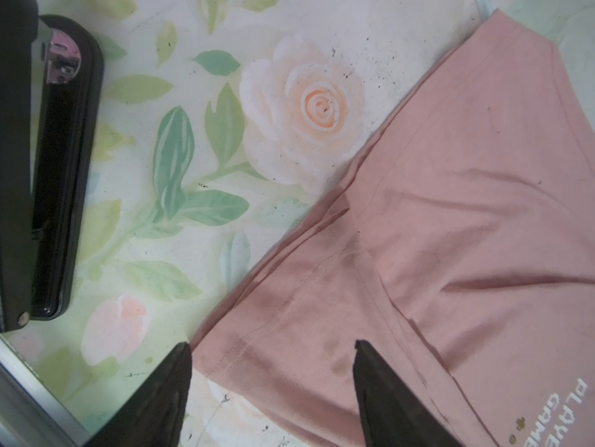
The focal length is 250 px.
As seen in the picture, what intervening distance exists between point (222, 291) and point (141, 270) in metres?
0.051

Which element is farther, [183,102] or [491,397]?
[491,397]

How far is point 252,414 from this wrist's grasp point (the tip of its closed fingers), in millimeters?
109

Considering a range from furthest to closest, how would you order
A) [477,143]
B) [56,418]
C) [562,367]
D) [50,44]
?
[562,367] → [477,143] → [56,418] → [50,44]

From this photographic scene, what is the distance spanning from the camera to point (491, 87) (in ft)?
0.711

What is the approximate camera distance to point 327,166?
0.592 ft

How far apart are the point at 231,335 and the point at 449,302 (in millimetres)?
170

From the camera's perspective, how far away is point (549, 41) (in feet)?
0.772

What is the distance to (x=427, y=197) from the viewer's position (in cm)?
20.3

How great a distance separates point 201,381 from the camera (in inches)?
6.35

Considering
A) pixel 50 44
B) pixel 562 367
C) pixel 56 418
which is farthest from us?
pixel 562 367

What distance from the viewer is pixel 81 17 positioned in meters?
0.132

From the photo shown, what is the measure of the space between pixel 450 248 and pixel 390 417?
6.66 inches

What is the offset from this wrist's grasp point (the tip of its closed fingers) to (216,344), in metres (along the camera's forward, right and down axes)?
(0.055, -0.039, 0.021)

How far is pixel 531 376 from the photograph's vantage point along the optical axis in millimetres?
238

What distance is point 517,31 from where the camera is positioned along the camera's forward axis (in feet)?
0.727

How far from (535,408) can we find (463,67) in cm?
27.3

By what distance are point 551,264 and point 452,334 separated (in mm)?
113

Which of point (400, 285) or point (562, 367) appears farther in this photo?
point (562, 367)

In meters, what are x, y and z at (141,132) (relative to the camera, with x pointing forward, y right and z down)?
(0.144, -0.097, -0.052)

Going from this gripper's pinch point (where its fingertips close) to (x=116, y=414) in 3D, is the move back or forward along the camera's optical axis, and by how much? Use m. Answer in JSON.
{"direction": "back", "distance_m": 0.034}

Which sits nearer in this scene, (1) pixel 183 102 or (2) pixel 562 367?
(1) pixel 183 102

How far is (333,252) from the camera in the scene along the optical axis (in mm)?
182

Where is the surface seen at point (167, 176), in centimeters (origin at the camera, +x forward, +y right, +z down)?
(15.0, -8.2, -2.8)

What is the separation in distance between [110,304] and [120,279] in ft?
0.050

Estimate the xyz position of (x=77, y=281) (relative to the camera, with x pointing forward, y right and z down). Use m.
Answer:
(0.138, -0.131, 0.032)

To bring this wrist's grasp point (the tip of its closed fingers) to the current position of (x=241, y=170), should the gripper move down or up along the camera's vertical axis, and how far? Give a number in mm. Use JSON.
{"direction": "up", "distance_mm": 81}
